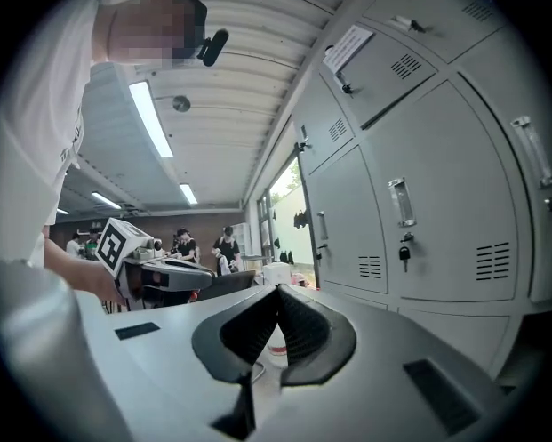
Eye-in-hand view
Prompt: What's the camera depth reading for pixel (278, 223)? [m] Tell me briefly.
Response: I'd estimate 2.84 m.

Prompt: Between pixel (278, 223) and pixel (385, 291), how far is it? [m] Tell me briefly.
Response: Just about 2.58 m.

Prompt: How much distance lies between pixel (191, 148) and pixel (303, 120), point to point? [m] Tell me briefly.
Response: About 2.23 m, straight-line.

